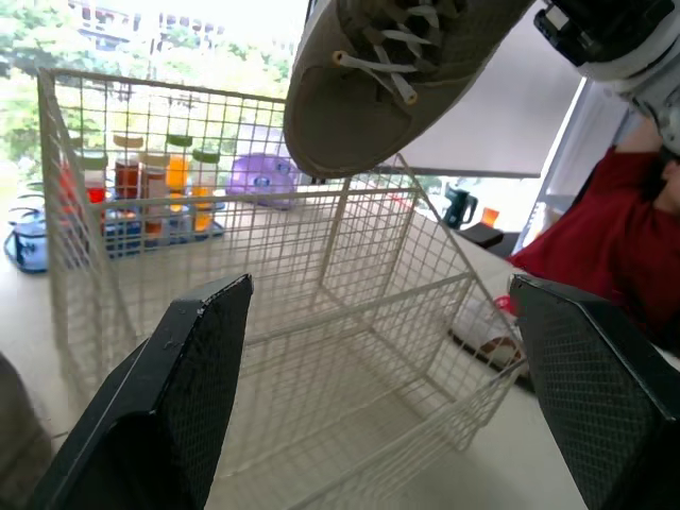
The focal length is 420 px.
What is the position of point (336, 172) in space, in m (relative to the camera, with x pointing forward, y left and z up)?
(0.253, 0.004, 0.049)

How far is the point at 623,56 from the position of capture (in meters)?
0.26

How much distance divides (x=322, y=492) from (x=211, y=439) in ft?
0.53

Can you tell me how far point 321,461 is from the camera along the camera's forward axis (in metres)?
0.31

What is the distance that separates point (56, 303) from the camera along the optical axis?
0.31 meters

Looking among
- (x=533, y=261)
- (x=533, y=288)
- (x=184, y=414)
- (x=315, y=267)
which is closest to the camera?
(x=184, y=414)

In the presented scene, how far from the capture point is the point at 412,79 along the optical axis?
0.756 ft

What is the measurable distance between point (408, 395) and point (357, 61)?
29.9 cm

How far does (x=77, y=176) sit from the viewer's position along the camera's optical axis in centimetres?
19.7

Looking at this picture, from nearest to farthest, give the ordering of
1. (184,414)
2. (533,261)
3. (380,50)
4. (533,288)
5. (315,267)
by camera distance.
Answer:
(184,414) → (533,288) → (380,50) → (315,267) → (533,261)

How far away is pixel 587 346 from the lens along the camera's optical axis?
0.07 meters

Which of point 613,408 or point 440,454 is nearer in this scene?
point 613,408

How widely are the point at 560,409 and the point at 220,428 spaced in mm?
64

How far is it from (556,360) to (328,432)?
289 millimetres

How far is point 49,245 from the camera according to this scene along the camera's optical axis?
278 mm

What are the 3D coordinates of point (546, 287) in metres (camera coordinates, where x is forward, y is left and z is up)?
(0.086, -0.042, -0.007)

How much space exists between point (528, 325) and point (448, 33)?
0.18 metres

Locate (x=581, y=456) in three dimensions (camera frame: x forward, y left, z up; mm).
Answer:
(73, -42, -35)

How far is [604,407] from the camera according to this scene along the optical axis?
0.219 ft

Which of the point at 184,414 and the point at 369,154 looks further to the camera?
the point at 369,154

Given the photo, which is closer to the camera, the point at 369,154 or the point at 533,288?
the point at 533,288

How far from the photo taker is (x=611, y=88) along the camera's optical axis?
0.29 metres

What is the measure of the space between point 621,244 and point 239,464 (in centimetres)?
103.6
